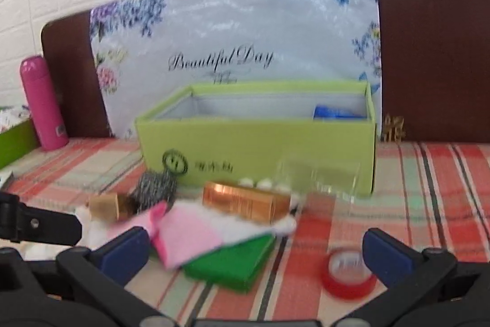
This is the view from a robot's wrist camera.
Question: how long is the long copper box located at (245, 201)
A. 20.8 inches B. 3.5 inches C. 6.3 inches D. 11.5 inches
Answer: B

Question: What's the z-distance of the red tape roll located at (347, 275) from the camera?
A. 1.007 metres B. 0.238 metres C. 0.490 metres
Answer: B

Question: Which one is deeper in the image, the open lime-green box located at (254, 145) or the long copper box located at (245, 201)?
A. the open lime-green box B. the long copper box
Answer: A

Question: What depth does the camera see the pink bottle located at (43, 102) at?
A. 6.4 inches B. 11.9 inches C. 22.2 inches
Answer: C

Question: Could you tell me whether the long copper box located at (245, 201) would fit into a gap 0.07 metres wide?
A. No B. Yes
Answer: B

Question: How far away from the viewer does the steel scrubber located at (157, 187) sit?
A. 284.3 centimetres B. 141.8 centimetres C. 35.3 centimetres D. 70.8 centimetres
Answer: C

